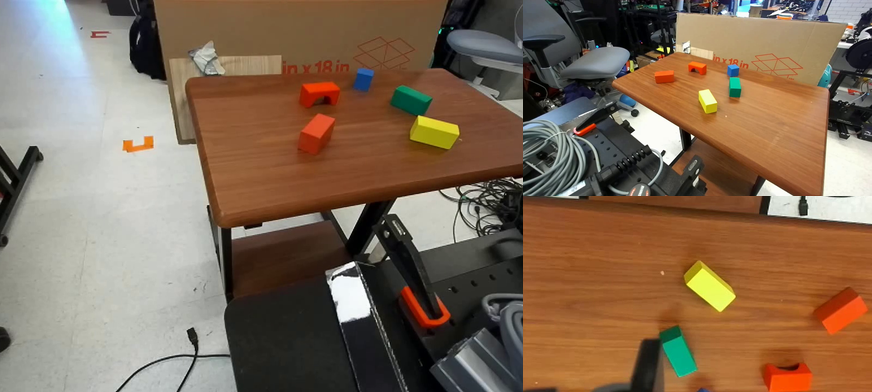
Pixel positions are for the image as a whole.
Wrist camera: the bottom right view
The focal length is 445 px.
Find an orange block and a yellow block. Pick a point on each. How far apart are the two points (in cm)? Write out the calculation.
Orange block: at (841, 310), depth ≈ 61.3 cm
Yellow block: at (711, 288), depth ≈ 56.0 cm
Difference across the image ≈ 18.1 cm
Depth difference = 61.3 - 56.0 = 5.3 cm
Straight-line distance = sqrt(difference across the image^2 + depth difference^2) = sqrt(18.1^2 + 5.3^2) = 18.9 cm
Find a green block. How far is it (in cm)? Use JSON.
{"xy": [679, 353], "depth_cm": 56.8}
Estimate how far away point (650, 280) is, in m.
0.562
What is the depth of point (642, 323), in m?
0.588
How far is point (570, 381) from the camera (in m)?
0.615
